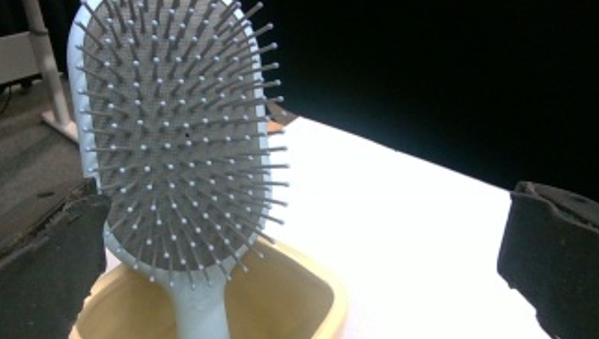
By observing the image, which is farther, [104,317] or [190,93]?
[104,317]

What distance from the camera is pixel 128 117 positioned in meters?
0.120

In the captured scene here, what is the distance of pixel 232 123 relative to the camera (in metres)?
0.141

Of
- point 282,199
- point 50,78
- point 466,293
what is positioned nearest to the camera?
point 466,293

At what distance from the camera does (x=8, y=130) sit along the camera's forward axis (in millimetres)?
1576

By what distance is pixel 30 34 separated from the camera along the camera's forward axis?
4.449 ft

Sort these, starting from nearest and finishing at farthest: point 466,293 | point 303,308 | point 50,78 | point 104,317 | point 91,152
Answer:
point 91,152
point 104,317
point 303,308
point 466,293
point 50,78

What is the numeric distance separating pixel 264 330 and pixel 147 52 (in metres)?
0.150

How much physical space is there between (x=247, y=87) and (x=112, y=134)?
50 mm

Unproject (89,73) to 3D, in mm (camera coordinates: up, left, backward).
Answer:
(28, 60, -111)

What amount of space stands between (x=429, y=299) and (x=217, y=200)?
215mm

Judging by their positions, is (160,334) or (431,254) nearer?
(160,334)

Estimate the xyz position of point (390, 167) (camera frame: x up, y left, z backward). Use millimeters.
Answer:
(2, -95, -437)

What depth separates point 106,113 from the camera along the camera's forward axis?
116 mm

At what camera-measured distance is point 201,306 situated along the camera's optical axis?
15.5 centimetres

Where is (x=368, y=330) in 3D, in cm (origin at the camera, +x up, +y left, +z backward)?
(-10.8, -4.5, -27.0)

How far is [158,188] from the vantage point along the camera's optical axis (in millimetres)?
129

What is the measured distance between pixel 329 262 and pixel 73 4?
209.3 centimetres

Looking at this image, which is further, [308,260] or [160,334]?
[160,334]

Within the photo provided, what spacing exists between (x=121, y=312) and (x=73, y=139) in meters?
1.633

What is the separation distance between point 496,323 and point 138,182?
0.876ft

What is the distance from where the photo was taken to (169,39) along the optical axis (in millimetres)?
122

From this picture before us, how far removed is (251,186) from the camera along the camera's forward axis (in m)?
0.151
